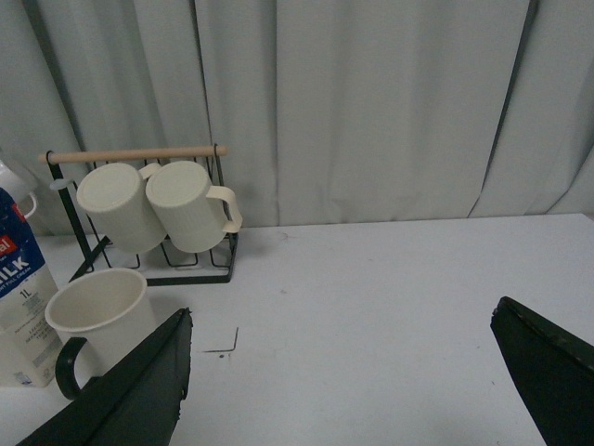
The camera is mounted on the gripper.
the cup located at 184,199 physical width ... 0.086 m
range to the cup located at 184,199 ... 0.427 m
